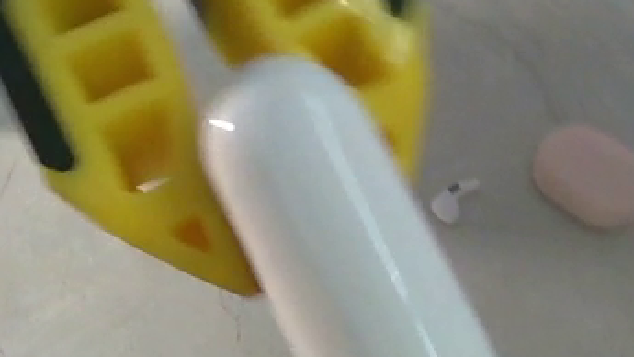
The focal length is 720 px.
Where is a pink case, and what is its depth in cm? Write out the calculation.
Pixel: (594, 173)
Edge pixels: (570, 214), (616, 141)
Apparent size = sqrt((616 - 570)^2 + (214 - 141)^2) = 86 px
Real size ≈ 4.5 cm
Depth = focal length * real size / apparent size = 720 * 4.5 / 86 = 37.7 cm
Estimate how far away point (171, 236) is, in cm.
10.8
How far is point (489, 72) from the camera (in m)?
0.432
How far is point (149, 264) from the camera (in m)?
0.391
